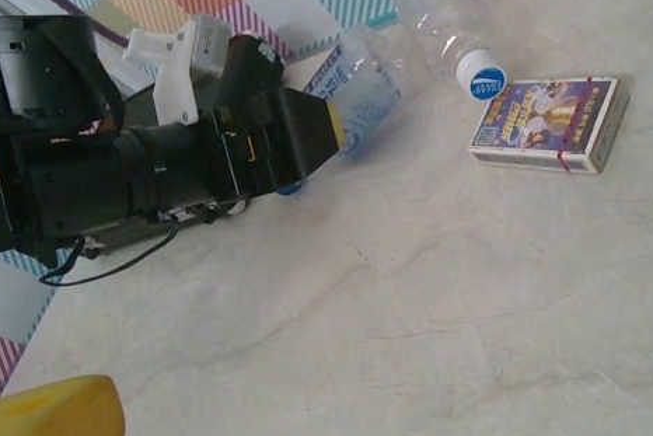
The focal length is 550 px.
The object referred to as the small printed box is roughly 3.5 inches long.
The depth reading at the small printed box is 13.5 inches.
